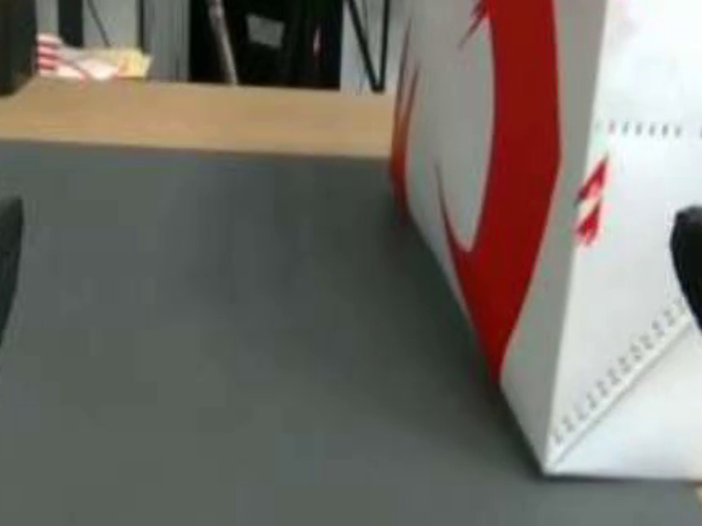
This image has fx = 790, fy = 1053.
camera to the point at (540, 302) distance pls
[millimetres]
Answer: 294
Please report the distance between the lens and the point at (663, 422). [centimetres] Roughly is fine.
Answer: 29
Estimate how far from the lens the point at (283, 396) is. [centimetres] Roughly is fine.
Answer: 33
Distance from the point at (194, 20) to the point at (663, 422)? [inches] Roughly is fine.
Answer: 105
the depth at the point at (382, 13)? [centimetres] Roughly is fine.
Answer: 267
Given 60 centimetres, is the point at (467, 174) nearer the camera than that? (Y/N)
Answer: Y
